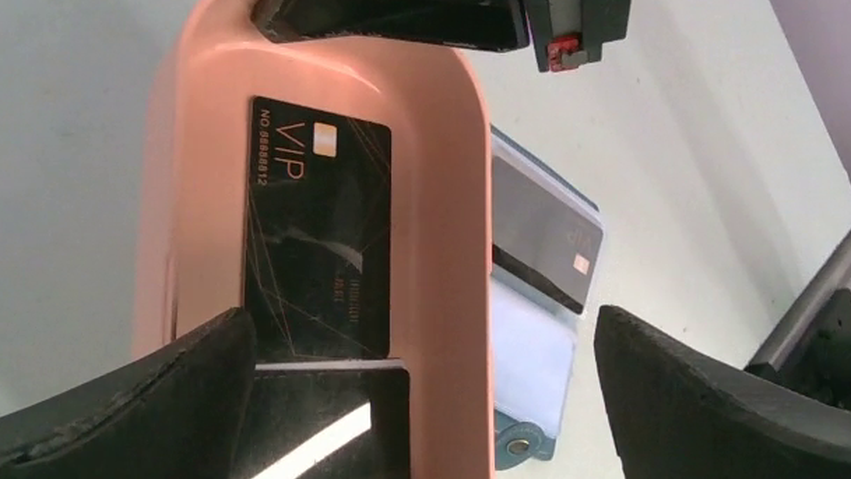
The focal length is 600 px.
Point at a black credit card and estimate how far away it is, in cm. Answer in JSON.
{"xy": [317, 189], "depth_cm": 20.1}
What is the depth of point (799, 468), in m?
0.067
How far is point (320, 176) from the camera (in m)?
0.202
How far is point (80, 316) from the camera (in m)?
0.205
